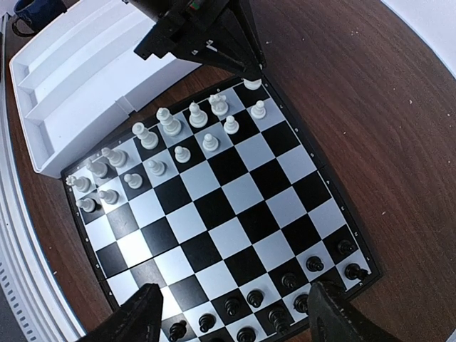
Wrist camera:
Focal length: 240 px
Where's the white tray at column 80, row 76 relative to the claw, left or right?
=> left
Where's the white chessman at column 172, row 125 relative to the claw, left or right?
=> left
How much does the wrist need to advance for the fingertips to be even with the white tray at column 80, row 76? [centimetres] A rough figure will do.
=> 24 centimetres
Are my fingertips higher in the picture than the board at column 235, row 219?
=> no
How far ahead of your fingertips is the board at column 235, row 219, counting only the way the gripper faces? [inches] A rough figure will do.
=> 5 inches
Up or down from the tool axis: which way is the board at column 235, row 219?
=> down
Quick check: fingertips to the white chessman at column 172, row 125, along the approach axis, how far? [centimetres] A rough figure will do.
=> 18 centimetres
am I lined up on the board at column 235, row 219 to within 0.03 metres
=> no
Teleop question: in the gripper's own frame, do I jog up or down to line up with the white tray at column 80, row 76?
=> up
